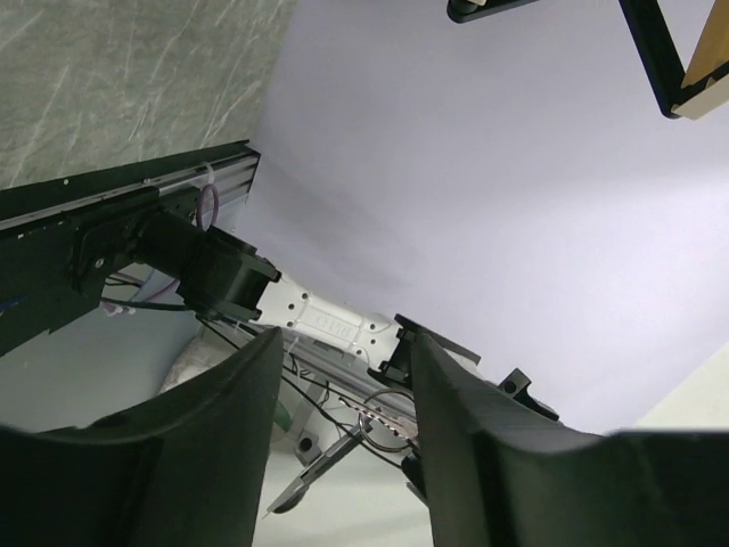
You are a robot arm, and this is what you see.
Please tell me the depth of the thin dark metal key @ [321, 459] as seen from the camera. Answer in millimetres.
About 673mm.
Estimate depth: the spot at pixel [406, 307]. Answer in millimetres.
About 787mm.
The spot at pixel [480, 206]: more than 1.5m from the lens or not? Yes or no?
No.
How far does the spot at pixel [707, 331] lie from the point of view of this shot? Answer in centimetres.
About 70.3cm.
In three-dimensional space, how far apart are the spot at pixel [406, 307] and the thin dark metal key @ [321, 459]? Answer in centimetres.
About 28.6cm.
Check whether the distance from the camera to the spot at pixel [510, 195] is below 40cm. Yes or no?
No.
